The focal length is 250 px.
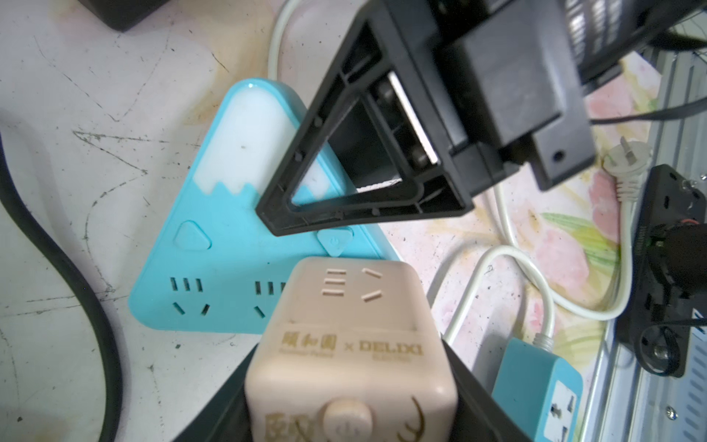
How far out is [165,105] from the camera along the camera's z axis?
17.7 centimetres

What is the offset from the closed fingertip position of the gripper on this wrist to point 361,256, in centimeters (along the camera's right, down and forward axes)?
(0.6, -3.3, 1.8)

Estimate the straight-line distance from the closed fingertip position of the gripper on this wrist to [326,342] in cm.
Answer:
3.2

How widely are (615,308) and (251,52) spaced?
15.14 inches

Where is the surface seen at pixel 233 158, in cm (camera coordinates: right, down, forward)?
(-4.9, -2.3, 10.6)

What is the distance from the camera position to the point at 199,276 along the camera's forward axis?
12.6 centimetres

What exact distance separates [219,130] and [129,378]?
0.152m

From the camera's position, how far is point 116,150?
0.541ft

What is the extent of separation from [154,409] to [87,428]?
33 millimetres

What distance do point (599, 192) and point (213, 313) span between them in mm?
371

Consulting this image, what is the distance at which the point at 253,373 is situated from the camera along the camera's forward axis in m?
0.063

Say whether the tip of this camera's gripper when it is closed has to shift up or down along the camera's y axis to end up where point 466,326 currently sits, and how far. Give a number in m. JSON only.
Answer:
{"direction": "down", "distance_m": 0.035}

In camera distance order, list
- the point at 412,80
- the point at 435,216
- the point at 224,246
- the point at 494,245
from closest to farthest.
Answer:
the point at 412,80
the point at 435,216
the point at 224,246
the point at 494,245

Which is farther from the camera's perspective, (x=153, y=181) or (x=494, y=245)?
(x=494, y=245)

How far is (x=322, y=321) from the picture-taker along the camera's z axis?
75 millimetres

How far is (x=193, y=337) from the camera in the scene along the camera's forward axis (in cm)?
15.8

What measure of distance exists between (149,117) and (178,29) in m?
0.070

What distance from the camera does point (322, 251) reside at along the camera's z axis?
4.54 inches

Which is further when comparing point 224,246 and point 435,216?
point 224,246

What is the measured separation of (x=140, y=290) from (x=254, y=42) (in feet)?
0.609

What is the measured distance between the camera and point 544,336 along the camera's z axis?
0.646 feet

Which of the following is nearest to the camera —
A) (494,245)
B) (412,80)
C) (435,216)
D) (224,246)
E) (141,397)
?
(412,80)

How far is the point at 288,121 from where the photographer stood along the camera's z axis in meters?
0.100

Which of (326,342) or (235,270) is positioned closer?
(326,342)

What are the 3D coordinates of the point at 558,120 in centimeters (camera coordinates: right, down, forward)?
(5.2, -2.2, 6.1)

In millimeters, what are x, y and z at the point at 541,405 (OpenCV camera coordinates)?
(126, 116, 161)

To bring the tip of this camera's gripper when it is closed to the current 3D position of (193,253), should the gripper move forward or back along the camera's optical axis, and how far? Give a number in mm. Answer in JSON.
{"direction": "forward", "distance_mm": 27}
